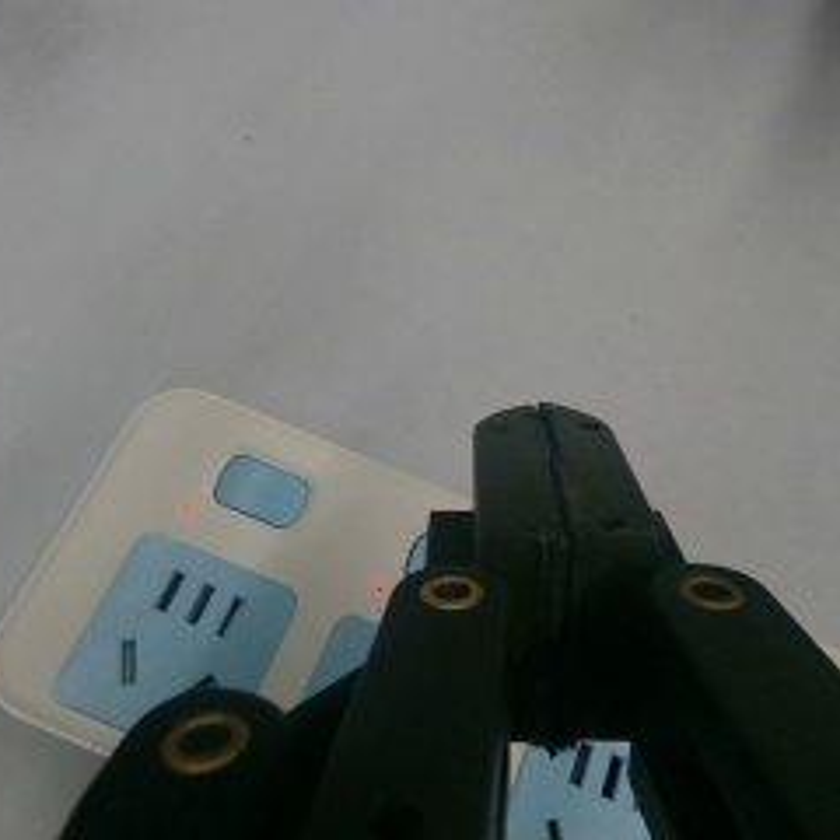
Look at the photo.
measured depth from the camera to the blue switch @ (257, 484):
6.2 inches
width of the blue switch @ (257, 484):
0.5 inches
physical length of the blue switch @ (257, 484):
0.7 inches
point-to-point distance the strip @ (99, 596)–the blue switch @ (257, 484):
1.4 inches
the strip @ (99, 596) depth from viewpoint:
5.7 inches
